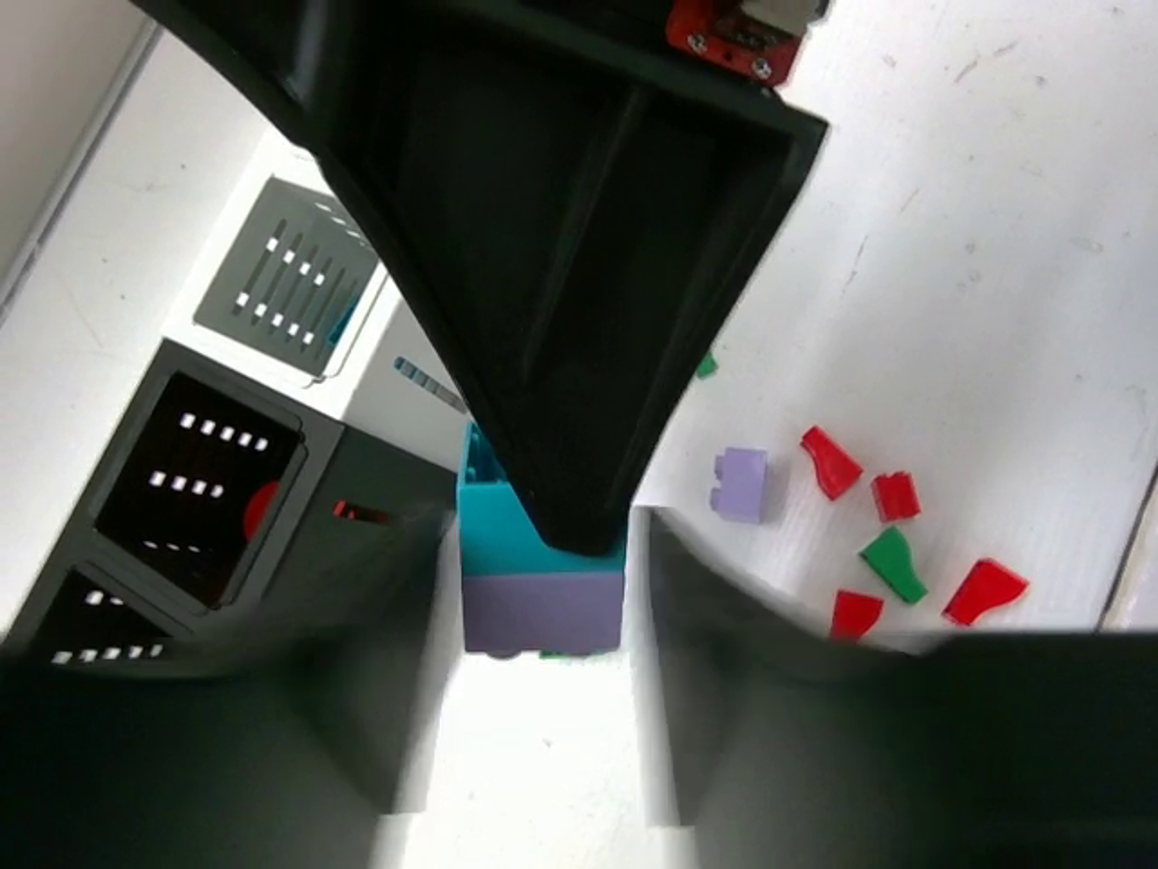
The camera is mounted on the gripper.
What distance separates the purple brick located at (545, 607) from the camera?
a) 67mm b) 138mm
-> b
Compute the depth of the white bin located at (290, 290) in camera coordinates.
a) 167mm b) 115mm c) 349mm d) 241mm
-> c
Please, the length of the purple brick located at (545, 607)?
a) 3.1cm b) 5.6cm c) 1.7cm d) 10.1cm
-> a
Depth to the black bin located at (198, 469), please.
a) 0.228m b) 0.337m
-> b
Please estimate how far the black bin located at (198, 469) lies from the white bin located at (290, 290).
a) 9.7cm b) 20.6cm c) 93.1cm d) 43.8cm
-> a
